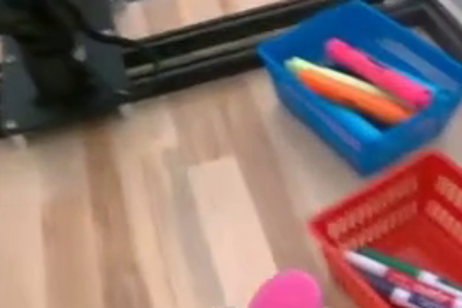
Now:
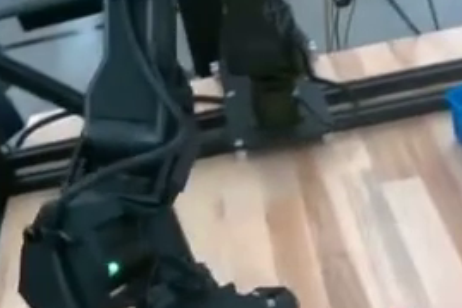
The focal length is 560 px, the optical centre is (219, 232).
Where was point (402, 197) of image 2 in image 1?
[212, 183]
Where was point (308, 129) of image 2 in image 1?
[100, 100]
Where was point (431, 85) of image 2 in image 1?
[251, 35]
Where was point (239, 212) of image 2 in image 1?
[10, 218]
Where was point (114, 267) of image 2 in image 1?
out of view
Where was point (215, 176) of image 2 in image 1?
out of view
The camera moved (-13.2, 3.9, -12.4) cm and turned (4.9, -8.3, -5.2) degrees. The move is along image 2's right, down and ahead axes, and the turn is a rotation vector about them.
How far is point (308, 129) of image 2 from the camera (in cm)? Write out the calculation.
Same point in image 1: (100, 100)
Lens distortion: small
Corrected for the turn = (100, 100) rotated by (-4.9, 8.3, 5.2) degrees = (194, 145)
Parallax in x = 194 − 308 = -114 px
Pixels from centre = 194 − 219 = -25 px
Depth = (focal length × move right − pixels from centre × move ahead) / parallax = (560 × (-13.2) − (-25) × (-12.4)) / (-114) = (-7392 − 310) / (-114) = -7702 / (-114) = 67.6 cm
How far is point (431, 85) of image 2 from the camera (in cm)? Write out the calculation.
Same point in image 1: (251, 35)
Lens distortion: small
Corrected for the turn = (251, 35) rotated by (-4.9, 8.3, 5.2) degrees = (347, 91)
Parallax in x = 347 − 431 = -84 px
Pixels from centre = 347 − 219 = 128 px
Depth = (focal length × move right − pixels from centre × move ahead) / parallax = (560 × (-13.2) − 128 × (-12.4)) / (-84) = (-7392 − (-1587.2)) / (-84) = -5804.8 / (-84) = 69.1 cm
